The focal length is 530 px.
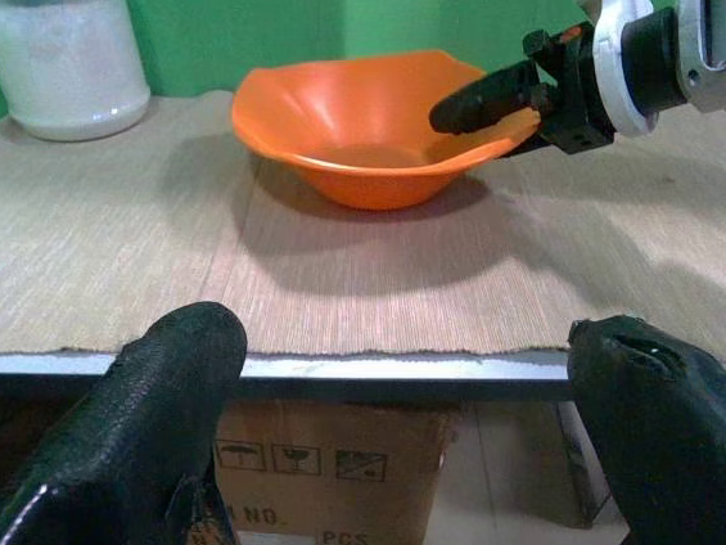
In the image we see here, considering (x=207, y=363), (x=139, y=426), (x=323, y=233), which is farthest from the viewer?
(x=323, y=233)

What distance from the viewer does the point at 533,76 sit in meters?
0.277

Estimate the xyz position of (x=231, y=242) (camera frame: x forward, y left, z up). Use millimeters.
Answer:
(314, 78, 18)

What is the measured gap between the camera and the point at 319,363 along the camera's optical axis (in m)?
0.239

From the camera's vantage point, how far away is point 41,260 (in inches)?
11.67

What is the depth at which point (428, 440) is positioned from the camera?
0.467m

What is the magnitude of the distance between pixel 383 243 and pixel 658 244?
0.539ft

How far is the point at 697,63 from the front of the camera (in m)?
0.222

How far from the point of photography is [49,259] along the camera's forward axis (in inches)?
11.72

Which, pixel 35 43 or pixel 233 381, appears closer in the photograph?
pixel 233 381

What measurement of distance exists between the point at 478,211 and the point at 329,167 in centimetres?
11.8

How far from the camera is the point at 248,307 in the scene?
0.268m

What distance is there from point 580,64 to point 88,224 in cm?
29.4

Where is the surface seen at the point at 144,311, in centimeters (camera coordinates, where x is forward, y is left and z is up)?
(26.5, 11.1, -2.0)

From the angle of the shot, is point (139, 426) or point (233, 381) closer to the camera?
point (139, 426)

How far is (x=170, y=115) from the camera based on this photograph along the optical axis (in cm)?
46.3

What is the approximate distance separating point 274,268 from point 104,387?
0.753ft

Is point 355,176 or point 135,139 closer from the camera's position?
point 355,176

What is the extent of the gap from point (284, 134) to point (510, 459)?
797 mm

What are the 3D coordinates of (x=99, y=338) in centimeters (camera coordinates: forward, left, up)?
(24.9, 12.6, -3.2)

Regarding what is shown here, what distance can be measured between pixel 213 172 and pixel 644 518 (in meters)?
0.356

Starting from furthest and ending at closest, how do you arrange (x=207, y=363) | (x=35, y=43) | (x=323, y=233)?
(x=35, y=43), (x=323, y=233), (x=207, y=363)

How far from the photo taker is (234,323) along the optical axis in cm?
9.9
